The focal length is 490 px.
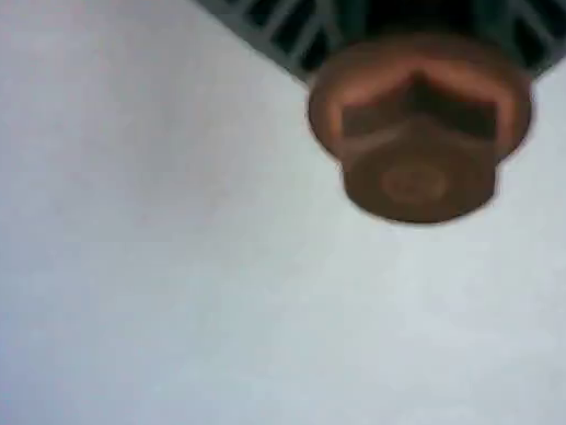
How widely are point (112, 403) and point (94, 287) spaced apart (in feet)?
0.196

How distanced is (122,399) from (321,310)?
0.111 m

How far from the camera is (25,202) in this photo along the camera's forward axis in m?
0.240

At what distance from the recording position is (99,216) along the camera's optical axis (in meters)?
0.246

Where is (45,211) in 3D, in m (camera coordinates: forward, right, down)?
(0.241, -0.115, 0.000)

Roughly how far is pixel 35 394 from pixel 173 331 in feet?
0.234

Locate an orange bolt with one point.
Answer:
[418, 136]

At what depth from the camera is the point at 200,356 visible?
26.0 centimetres

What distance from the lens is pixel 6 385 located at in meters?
0.243

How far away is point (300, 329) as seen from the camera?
0.268m

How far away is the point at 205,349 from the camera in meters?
0.260

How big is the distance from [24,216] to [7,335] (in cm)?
5.8

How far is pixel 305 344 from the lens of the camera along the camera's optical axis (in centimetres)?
26.9

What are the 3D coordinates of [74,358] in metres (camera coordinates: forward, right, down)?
(0.248, -0.103, 0.072)

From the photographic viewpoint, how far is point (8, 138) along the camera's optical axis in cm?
23.6
